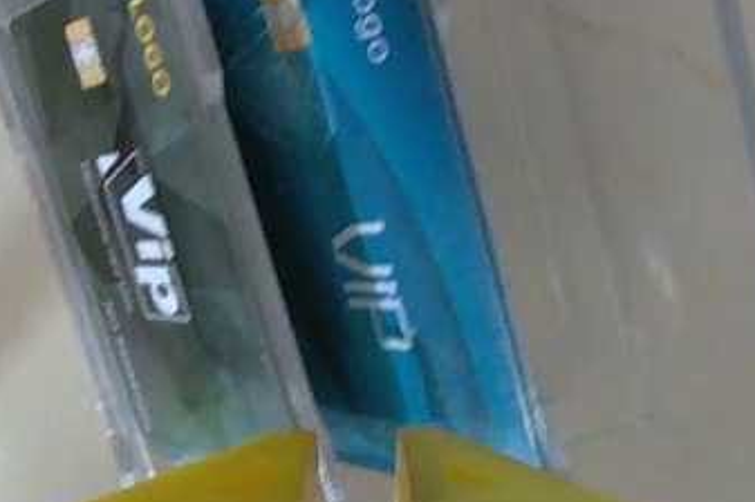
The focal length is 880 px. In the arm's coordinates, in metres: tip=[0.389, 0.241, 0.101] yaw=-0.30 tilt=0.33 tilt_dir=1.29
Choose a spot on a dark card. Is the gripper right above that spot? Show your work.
Dark card: at (137, 227)
Where the gripper would land: (357, 337)
Offset right in the picture: about -0.037 m
Offset up in the picture: about 0.015 m
Picture right, in the arm's axes = (cos(yaw), sin(yaw)) = (cos(-0.30), sin(-0.30)) = (0.955, -0.296)
Picture up, in the arm's axes = (-sin(yaw), cos(yaw)) = (0.296, 0.955)
Move = offset right * picture right + offset up * picture up = -0.037 * (0.955, -0.296) + 0.015 * (0.296, 0.955) = (-0.031, 0.025) m
Goal = tip + move = (0.389, 0.241) + (-0.031, 0.025) = (0.358, 0.266) m
Distance to move = sqrt((-0.031)^2 + 0.025^2) = 0.040 m
Lined up (within 0.02 m)? 0.040 >= 0.02, so no
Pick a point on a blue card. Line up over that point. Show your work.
Blue card: at (361, 205)
Where the gripper would land: (357, 337)
Offset right in the picture: about 0.000 m
Offset up in the picture: about 0.022 m
Picture right, in the arm's axes = (cos(yaw), sin(yaw)) = (cos(-0.30), sin(-0.30)) = (0.955, -0.296)
Picture up, in the arm's axes = (-sin(yaw), cos(yaw)) = (0.296, 0.955)
Move = offset right * picture right + offset up * picture up = 0.000 * (0.955, -0.296) + 0.022 * (0.296, 0.955) = (0.007, 0.021) m
Goal = tip + move = (0.389, 0.241) + (0.007, 0.021) = (0.396, 0.262) m
Distance to move = sqrt(0.007^2 + 0.021^2) = 0.022 m
Lined up before the move (within 0.02 m)? 0.022 >= 0.02, so no
